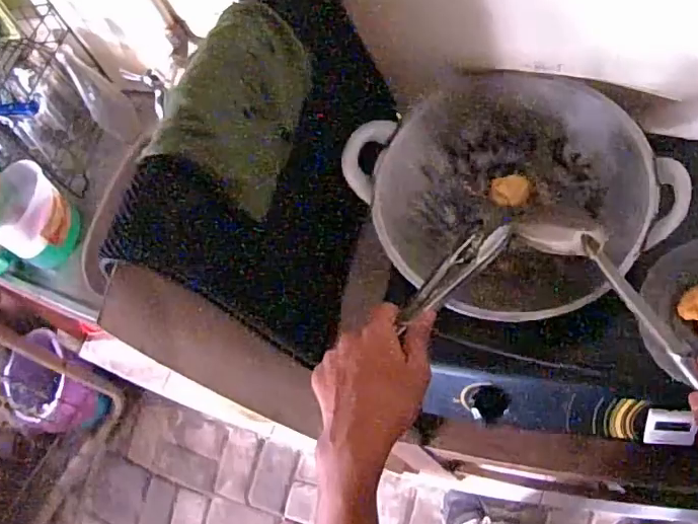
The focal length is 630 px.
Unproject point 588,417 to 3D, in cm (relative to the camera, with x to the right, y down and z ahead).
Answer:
(26.4, 18.7, 66.4)

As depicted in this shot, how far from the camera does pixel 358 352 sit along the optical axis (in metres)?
0.50

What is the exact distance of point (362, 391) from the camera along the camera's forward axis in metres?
0.48

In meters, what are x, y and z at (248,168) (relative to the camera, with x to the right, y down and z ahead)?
(-0.099, -0.088, 0.600)

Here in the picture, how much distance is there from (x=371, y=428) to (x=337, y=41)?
1.474 ft

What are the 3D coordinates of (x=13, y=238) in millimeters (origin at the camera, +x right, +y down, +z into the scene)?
(-583, -14, 965)

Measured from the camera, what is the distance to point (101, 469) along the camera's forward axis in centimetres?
180.0

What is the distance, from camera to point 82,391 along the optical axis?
169.8 cm

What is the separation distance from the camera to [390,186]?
2.422ft

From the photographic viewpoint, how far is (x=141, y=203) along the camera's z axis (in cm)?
53.3

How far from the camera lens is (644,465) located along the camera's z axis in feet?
2.31

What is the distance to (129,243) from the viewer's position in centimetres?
52.5

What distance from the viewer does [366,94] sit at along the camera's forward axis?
724 mm
